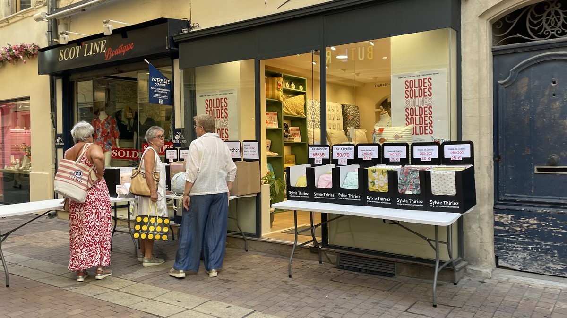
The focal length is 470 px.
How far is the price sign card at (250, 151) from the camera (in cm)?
715.2
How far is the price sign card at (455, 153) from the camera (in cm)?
514.1
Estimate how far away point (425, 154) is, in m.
5.30
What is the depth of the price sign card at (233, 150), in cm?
727.7
